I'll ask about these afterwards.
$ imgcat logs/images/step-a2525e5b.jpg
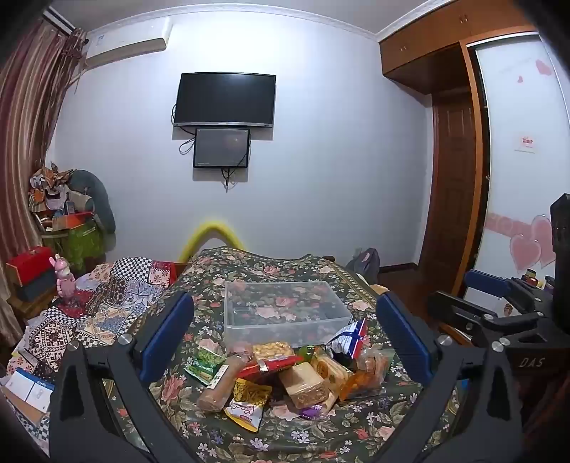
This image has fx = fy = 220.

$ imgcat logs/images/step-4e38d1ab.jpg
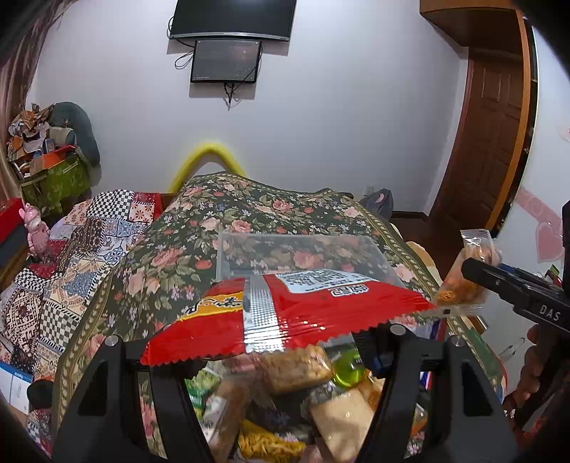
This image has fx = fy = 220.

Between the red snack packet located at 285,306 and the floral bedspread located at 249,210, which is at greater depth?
floral bedspread
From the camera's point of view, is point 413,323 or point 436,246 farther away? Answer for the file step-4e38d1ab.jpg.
point 436,246
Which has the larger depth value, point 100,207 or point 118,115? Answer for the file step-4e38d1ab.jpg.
point 118,115
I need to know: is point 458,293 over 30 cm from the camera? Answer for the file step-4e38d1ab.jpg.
nope
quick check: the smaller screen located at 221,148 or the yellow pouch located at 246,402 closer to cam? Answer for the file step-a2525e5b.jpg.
yellow pouch
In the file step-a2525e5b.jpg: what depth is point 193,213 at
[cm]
157.0
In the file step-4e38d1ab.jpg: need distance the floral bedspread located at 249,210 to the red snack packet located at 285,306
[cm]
46.8
